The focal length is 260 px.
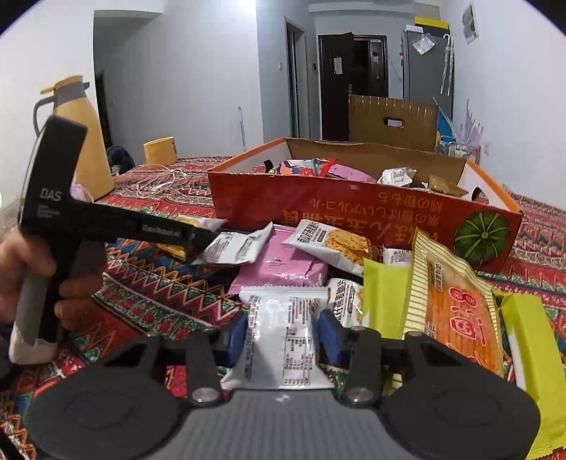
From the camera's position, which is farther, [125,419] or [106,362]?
[106,362]

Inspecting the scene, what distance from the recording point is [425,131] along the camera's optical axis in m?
0.883

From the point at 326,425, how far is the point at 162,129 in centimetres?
375.1

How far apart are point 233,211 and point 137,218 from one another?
0.430 ft

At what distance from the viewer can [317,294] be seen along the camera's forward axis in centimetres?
15.0

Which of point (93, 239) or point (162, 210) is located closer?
point (93, 239)

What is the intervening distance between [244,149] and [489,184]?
281.5 cm

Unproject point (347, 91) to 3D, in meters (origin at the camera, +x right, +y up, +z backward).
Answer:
(1.027, 2.673, -3.583)

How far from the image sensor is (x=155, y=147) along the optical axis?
623 mm

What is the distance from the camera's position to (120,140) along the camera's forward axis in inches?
131.10

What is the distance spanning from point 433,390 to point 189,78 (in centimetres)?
338.3

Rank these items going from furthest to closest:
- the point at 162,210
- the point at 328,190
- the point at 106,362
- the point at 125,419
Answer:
the point at 162,210 → the point at 328,190 → the point at 106,362 → the point at 125,419

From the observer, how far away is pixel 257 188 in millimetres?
255

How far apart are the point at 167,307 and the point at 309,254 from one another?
12.4 centimetres

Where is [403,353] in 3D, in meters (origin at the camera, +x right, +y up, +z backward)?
(0.042, -0.034, -0.081)

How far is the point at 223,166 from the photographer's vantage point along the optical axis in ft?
0.947

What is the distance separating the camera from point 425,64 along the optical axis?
1.883 meters

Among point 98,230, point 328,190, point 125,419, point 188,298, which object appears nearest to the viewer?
point 125,419

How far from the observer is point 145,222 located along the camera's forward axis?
17.0 centimetres

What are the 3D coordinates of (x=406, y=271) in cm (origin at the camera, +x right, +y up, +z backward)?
(8.0, -1.0, -15.9)

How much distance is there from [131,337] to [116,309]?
0.042m

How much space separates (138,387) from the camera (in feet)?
0.171

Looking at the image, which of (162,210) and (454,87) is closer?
(162,210)
